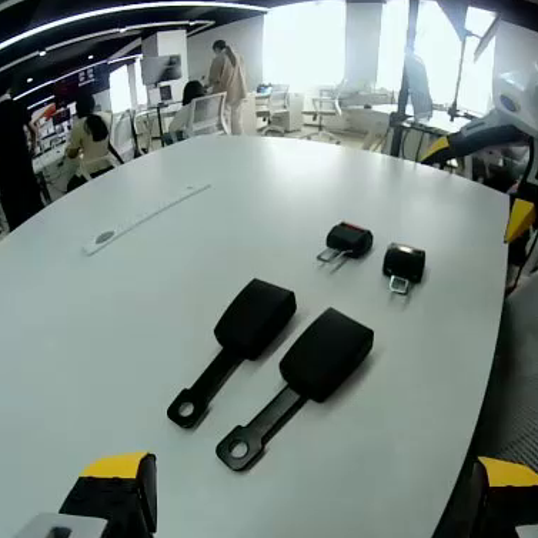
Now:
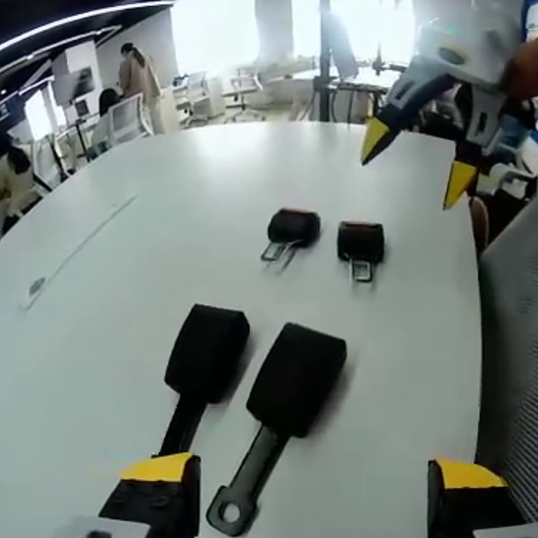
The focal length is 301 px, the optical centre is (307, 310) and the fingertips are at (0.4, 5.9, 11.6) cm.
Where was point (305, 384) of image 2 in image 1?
[333, 355]
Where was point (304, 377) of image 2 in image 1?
[334, 350]
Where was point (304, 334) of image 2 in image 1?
[341, 319]
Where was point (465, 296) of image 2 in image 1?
[487, 322]
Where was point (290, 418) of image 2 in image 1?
[313, 384]
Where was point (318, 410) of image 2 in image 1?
[340, 383]
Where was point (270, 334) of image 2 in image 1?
[312, 315]
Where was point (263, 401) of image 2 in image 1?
[294, 362]
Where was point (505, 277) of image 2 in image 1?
[525, 317]
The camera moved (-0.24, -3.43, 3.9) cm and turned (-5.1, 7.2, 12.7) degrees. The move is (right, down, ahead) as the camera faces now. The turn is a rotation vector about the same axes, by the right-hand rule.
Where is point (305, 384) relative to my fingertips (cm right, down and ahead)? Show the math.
In image 1: (333, 355)
Lens distortion: small
With the camera's turn undone = (333, 355) rotated by (5.1, -7.2, -12.7) degrees = (302, 325)
Disparity in y = 325 - 384 = -59 px
Pixels from centre = 325 - 310 = 15 px
Depth = (focal length · move down - pixels from centre · move ahead) / disparity = (301 · (-3.43) - 15 · 3.9) / (-59) = (-1032.43 - 58.5) / (-59) = -1090.93 / (-59) = 18.5 cm
Right of the camera = (x - centre x) · depth / focal length = (305 - 307) · 18.5 / 301 = -0.1 cm
Down from the camera = (y - centre y) · depth / focal length = (384 - 310) · 18.5 / 301 = 4.5 cm
Offset = (right, down, depth) - fingertips = (-0.1, 4.5, 18.5) - (0.4, 5.9, 11.6) = (-0.5, -1.4, 6.9) cm
Is that point where the fingertips would close? no
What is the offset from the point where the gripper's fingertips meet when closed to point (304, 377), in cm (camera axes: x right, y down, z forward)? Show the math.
In image 1: (334, 350)
Lens distortion: small
With the camera's turn undone = (334, 350) rotated by (5.1, -7.2, -12.7) degrees = (301, 320)
Disparity in y = 320 - 377 = -57 px
Pixels from centre = 320 - 310 = 10 px
Depth = (focal length · move down - pixels from centre · move ahead) / disparity = (301 · (-3.43) - 10 · 3.9) / (-57) = (-1032.43 - 39) / (-57) = -1071.43 / (-57) = 18.8 cm
Right of the camera = (x - centre x) · depth / focal length = (304 - 307) · 18.8 / 301 = -0.2 cm
Down from the camera = (y - centre y) · depth / focal length = (377 - 310) · 18.8 / 301 = 4.2 cm
Offset = (right, down, depth) - fingertips = (-0.2, 4.2, 18.8) - (0.4, 5.9, 11.6) = (-0.6, -1.7, 7.2) cm
Is that point where the fingertips would close? no
